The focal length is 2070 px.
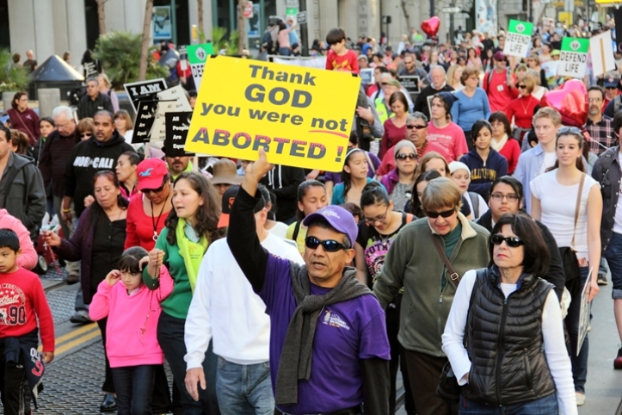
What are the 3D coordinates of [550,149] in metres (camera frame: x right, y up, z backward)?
(2.12, 0.51, -18.34)

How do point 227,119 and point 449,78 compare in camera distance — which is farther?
point 449,78

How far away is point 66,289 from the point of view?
23.0 m

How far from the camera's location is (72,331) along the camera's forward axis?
64.1 feet

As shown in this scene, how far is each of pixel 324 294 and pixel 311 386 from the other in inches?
15.1

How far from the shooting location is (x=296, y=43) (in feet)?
232

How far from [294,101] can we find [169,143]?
8670 millimetres

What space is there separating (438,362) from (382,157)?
11620 millimetres

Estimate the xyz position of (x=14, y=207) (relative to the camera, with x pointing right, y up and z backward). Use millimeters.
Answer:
(-2509, 4, -17491)

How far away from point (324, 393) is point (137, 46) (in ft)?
134

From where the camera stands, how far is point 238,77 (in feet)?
31.6

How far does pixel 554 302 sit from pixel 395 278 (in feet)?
8.13

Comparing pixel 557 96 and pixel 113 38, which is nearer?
pixel 557 96

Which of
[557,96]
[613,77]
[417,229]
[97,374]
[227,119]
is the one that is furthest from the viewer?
[613,77]

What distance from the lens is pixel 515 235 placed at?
9.69 metres

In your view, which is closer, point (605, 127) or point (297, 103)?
point (297, 103)

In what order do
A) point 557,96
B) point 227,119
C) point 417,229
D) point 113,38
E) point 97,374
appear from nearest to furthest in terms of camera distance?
1. point 227,119
2. point 417,229
3. point 97,374
4. point 557,96
5. point 113,38

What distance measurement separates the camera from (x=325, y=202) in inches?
606

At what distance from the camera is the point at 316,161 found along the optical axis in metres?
9.43

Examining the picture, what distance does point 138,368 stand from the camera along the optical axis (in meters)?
13.2

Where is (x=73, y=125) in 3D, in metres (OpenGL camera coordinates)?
(-2.76, 0.96, -24.09)

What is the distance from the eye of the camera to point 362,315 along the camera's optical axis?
27.8ft

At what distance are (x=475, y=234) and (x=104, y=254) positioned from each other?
4.89 meters
